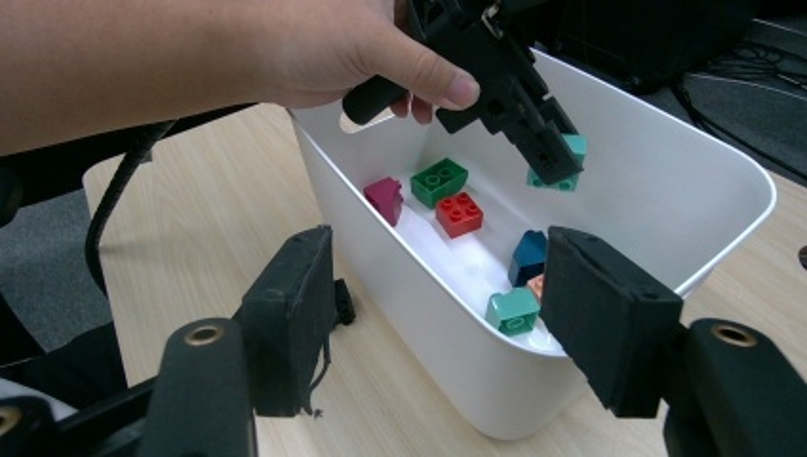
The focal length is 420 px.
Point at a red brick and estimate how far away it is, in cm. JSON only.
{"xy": [459, 212], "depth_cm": 36.3}
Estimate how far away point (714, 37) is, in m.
1.626
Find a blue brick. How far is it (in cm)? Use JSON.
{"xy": [528, 256], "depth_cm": 31.7}
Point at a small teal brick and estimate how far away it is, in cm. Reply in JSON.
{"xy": [512, 309], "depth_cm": 28.7}
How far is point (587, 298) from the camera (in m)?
0.083
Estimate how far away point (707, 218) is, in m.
0.241
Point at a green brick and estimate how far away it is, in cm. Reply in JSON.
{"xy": [438, 179], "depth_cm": 39.1}
